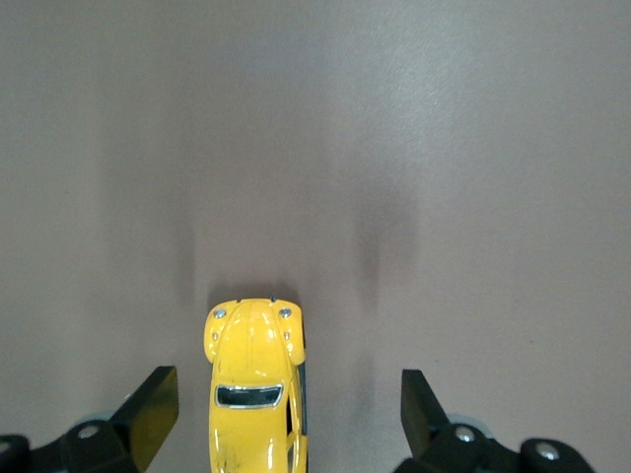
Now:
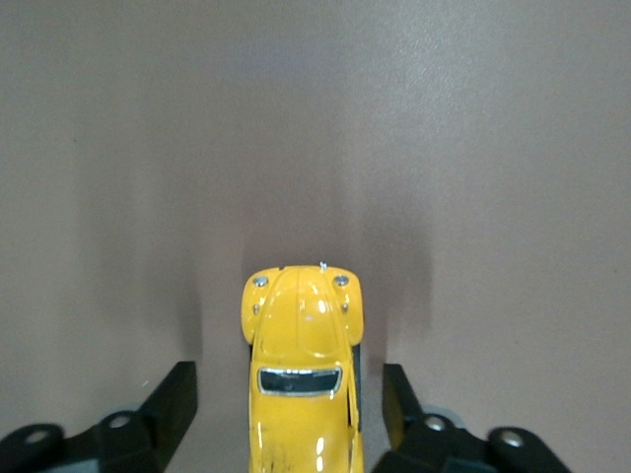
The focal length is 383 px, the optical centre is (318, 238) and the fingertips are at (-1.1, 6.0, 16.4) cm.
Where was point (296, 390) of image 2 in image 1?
[245, 403]
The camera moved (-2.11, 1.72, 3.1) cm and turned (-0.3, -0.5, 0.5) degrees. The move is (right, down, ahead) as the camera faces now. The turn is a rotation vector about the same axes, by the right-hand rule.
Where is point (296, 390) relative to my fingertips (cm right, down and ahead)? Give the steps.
Match in image 1: (245, 403)
Lens distortion: small
Corrected for the turn = (245, 403) rotated by (0.3, 0.5, -0.5) degrees = (250, 401)
Parallax in x = 250 − 296 = -46 px
Pixels from centre = 250 − 318 = -68 px
Depth = (focal length × move right − pixels from centre × move ahead) / parallax = (383 × (-2.11) − (-68) × 3.1) / (-46) = (-808.13 − (-210.8)) / (-46) = -597.33 / (-46) = 13.0 cm
Right of the camera = (x − centre x) × depth / focal length = (296 − 318) × 13.0 / 383 = -0.7 cm
Down from the camera = (y − centre y) × depth / focal length = (390 − 238) × 13.0 / 383 = 5.2 cm
From the fingertips = (right, down, depth) − fingertips = (-0.7, 5.2, 13.0) − (-1.1, 6.0, 16.4) = (0.4, -0.8, -3.4) cm
Would the fingertips close on that exact spot? maybe
